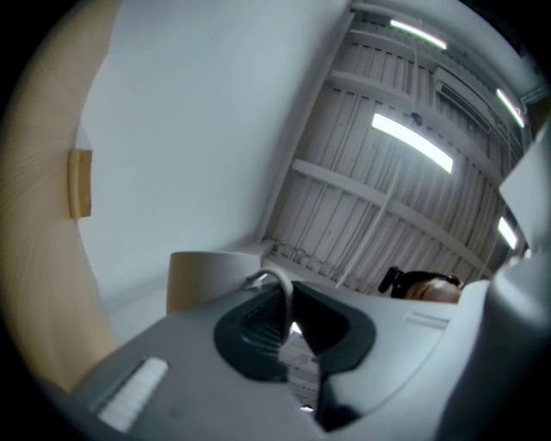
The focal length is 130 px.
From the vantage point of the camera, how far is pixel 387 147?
134.4cm

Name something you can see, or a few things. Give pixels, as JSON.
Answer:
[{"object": "thin handle", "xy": [288, 294]}]

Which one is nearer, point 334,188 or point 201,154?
point 201,154

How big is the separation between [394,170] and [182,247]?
8.011 feet

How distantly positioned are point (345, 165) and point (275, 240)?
5.043 feet

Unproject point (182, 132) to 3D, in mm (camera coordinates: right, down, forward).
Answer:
(-492, -421, 471)

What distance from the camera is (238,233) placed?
137.1cm

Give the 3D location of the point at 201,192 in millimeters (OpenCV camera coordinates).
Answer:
(-525, -166, 758)

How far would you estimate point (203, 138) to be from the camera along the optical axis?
1.939ft

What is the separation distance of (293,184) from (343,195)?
722mm

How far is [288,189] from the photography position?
1.817 m

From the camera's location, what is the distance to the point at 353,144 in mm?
1499

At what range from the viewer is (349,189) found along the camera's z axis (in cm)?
143.0

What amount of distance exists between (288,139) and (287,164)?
11.78 inches

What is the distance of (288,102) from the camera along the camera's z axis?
3.475 feet

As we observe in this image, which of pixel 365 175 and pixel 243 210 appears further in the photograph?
pixel 365 175

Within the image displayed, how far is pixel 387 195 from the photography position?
123.5cm
